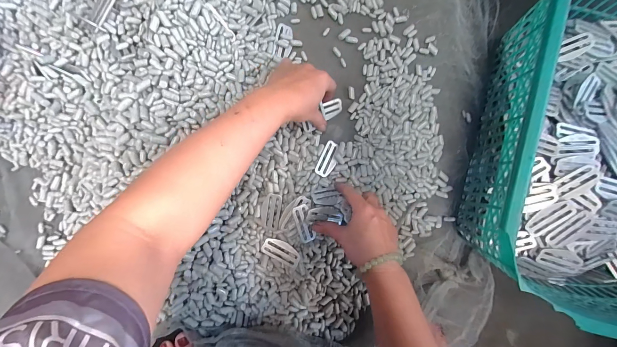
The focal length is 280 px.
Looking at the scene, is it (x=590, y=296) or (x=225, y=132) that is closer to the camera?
(x=225, y=132)

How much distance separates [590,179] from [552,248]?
99mm

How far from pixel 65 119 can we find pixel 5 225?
0.190 meters

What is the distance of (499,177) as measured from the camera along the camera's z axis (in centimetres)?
35.7

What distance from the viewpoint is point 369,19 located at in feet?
1.446

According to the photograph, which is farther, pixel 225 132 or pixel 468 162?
pixel 468 162

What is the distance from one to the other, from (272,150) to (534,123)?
0.317m

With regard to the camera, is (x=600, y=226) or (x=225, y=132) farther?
(x=600, y=226)

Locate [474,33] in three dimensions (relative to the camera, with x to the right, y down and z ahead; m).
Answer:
(0.274, -0.230, 0.453)

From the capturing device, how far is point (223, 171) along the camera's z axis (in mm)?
266

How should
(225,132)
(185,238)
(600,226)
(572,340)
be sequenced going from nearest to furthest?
(185,238), (225,132), (600,226), (572,340)

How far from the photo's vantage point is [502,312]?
473 mm

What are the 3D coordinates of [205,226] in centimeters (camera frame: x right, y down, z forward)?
(-9.9, 5.1, 26.6)

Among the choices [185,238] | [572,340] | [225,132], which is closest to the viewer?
[185,238]

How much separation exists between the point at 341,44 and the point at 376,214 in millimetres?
277

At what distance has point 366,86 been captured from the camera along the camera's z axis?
1.452 ft

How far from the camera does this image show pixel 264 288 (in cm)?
41.3

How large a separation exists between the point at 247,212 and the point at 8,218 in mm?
349

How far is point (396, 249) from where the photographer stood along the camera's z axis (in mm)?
342

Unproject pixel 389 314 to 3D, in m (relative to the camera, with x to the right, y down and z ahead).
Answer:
(0.086, 0.149, 0.292)

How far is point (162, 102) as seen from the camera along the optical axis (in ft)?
1.130

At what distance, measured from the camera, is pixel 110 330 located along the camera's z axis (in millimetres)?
149

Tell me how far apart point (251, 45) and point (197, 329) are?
42.8 centimetres
